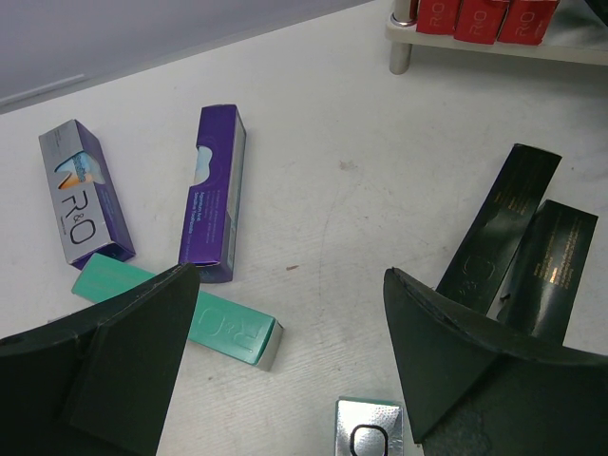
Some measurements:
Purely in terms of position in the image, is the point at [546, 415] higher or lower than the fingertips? In the image, the point at [546, 415] appears lower than the fingertips.
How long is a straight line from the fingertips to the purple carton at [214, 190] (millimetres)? Something like 229 millimetres.
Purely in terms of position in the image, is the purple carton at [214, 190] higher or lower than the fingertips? In the image, the purple carton at [214, 190] appears higher than the fingertips.
